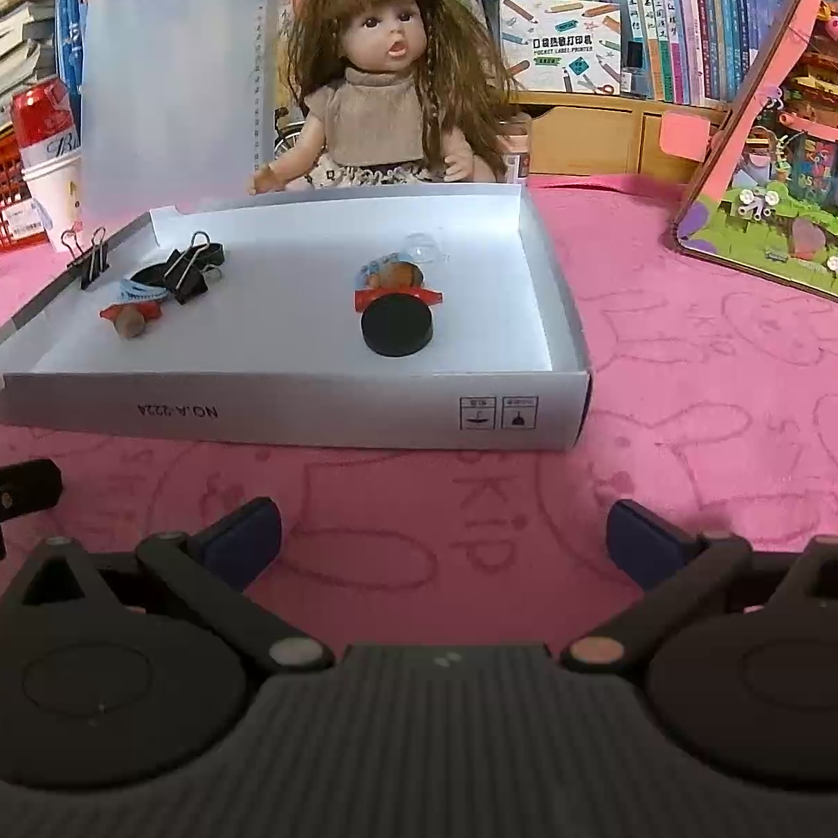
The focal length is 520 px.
### Would it be accurate to say the doll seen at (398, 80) is farther from the camera than the black disc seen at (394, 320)?
Options: yes | no
yes

### If the image is split into two equal columns numbered 0 and 1 from the left, which holds the shallow grey box seen at (268, 358), column 0 or column 1?
Options: column 0 | column 1
column 0

### In a coordinate system for this image where y increases upward, would the black disc get a higher y value than the doll?
Options: no | yes
no

### If the shallow grey box seen at (268, 358) slid sideways at a constant speed, which way, left or right, would get it out of the photo sooner?
Options: left | right
left

